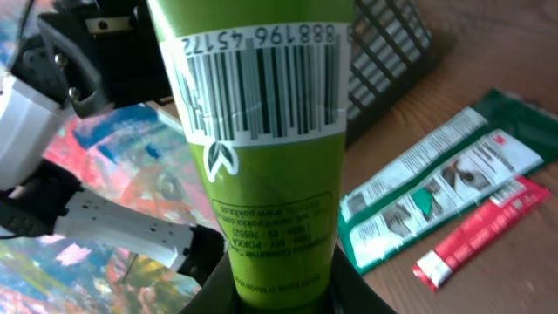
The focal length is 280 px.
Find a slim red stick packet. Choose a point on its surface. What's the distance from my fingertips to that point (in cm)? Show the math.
Where the fingertips would meet: pixel (275, 259), depth ≈ 9.5 cm
Slim red stick packet: pixel (521, 195), depth ≈ 29.1 cm
Ahead = object depth - fingertip depth = 29.1 - 9.5 = 19.6 cm
Right of the fingertips ≈ 25.5 cm
Down from the fingertips ≈ 0.7 cm
Total distance = sqrt(ahead^2 + right^2 + down^2) = sqrt(19.6^2 + 25.5^2 + 0.7^2) = 32.2 cm
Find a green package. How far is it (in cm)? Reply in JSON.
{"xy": [256, 53], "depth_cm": 4.7}
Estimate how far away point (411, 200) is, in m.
0.380
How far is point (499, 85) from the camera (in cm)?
38.9
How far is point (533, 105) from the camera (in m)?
0.336
